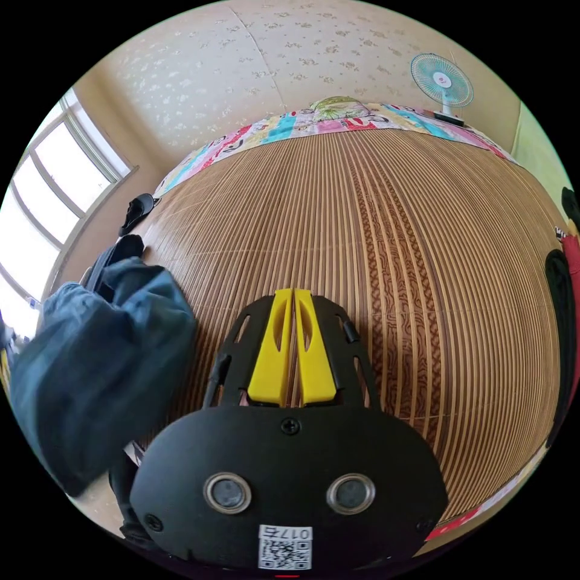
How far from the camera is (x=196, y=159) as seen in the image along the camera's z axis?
2.533 feet

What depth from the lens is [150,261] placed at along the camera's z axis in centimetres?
33.5

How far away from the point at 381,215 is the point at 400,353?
0.176m

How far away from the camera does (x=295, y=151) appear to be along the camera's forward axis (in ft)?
1.188

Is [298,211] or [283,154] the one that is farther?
[283,154]

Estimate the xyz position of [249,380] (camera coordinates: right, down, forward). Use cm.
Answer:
(-1.7, 3.4, 6.5)

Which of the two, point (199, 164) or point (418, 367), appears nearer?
point (418, 367)

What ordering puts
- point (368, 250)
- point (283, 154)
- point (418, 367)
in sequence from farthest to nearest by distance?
point (283, 154) > point (368, 250) > point (418, 367)

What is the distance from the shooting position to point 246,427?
0.044 m

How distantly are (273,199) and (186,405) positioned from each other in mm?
339

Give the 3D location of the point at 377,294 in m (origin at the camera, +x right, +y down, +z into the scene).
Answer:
(0.087, -0.003, 0.158)

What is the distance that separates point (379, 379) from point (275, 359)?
0.353 ft

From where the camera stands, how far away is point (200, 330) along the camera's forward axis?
7.75 inches

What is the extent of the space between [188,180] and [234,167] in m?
0.302

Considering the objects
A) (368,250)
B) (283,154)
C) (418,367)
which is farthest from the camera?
(283,154)

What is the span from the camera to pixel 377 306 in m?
0.153

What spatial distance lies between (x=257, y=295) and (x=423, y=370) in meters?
0.188

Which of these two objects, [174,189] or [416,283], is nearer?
[416,283]

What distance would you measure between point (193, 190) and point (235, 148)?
31.9 centimetres

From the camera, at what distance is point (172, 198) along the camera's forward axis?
514mm

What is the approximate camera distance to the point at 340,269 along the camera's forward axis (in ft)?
0.596

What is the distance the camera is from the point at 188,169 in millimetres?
707

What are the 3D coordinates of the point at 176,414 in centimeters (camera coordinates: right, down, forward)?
(-14.2, 14.5, 15.5)
